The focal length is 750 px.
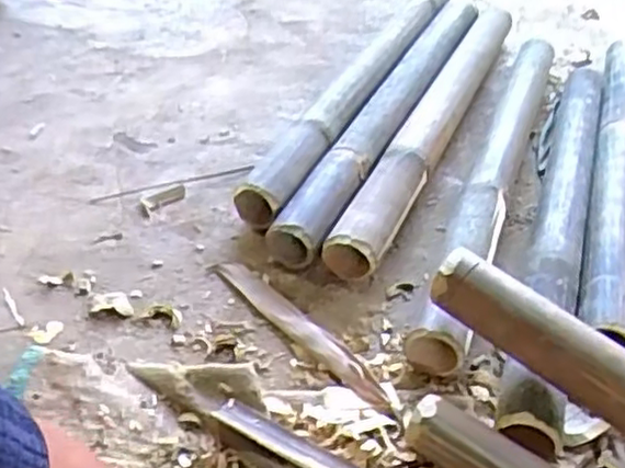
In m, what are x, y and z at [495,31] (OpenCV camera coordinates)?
(0.271, -0.301, 1.108)

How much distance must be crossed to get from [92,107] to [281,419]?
0.519 metres

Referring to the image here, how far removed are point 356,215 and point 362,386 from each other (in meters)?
0.183

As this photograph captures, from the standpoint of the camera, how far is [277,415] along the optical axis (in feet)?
2.039

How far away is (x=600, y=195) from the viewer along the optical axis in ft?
2.670

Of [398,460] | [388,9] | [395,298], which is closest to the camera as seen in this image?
[398,460]

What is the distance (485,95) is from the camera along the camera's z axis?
40.52 inches

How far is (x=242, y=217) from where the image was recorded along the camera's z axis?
0.800 meters

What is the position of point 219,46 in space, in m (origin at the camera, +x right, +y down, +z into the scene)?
(-0.131, -0.266, 1.074)

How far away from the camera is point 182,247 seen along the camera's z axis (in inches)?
30.80

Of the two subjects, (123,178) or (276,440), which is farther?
(123,178)

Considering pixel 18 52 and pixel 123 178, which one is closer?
pixel 123 178

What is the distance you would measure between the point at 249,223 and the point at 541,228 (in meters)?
0.306

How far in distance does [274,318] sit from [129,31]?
0.570 meters

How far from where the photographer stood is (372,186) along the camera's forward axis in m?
0.785

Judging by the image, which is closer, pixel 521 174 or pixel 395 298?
pixel 395 298

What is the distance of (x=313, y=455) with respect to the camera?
1.941 ft

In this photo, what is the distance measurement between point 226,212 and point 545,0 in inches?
30.41

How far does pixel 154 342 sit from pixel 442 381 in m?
0.265

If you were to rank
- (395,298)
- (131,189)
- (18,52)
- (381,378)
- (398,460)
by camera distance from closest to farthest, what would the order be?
(398,460) < (381,378) < (395,298) < (131,189) < (18,52)

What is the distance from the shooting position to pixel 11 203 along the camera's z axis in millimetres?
806

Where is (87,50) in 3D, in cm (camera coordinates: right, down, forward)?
(-30.7, -24.9, 103.6)

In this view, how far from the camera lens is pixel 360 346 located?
2.298 ft
